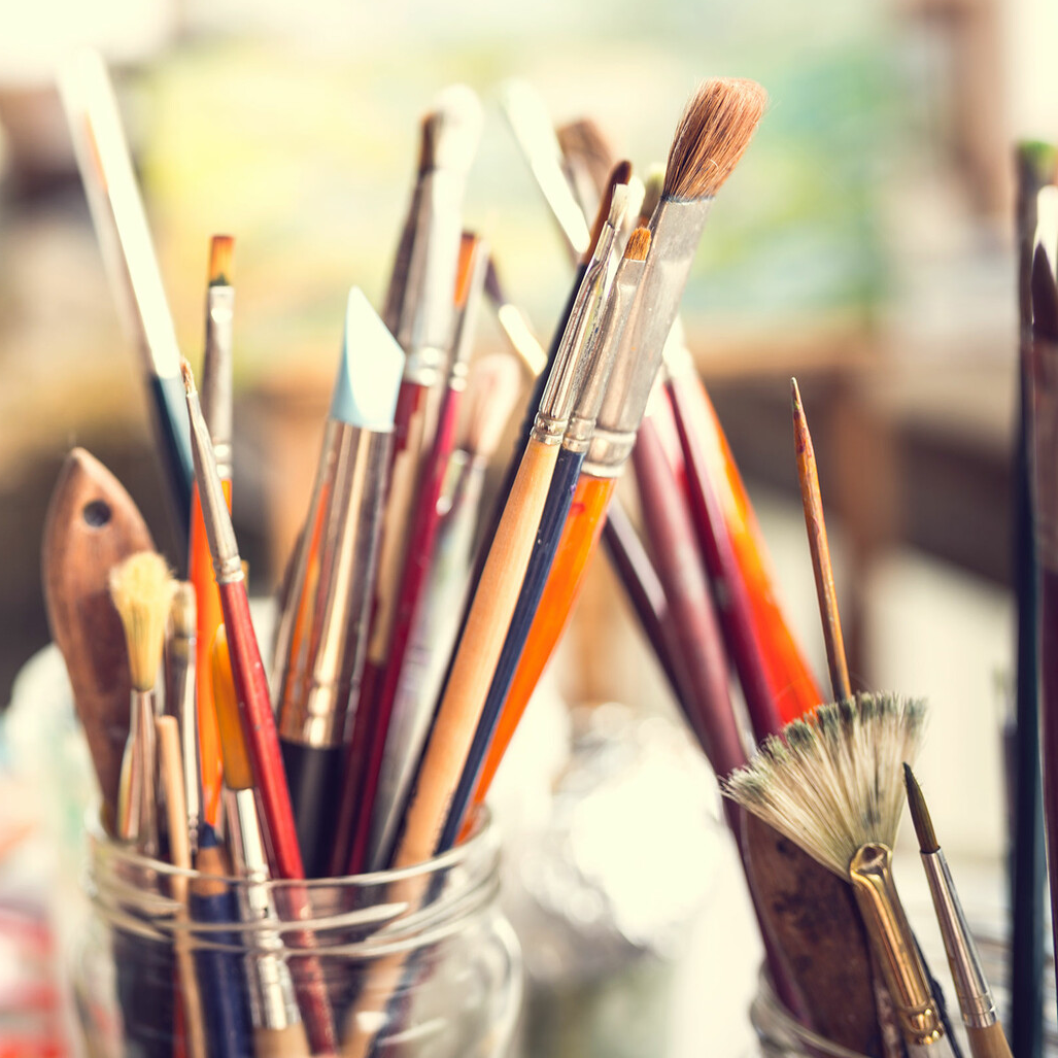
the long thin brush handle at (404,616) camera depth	15 inches
